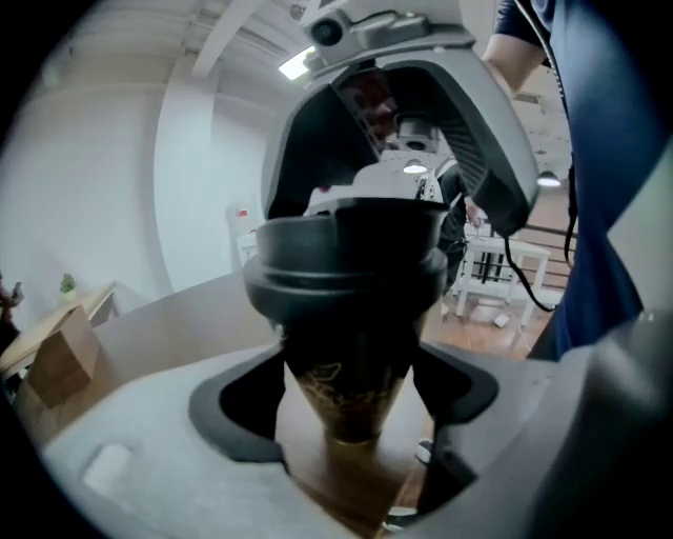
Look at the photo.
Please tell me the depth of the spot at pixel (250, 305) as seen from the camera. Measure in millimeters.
362 mm
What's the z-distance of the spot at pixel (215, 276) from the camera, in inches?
52.4 in
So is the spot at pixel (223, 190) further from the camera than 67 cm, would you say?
Yes
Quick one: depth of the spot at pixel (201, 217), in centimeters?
112.8 cm
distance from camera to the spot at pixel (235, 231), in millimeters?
1532 mm
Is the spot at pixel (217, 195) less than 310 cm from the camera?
Yes
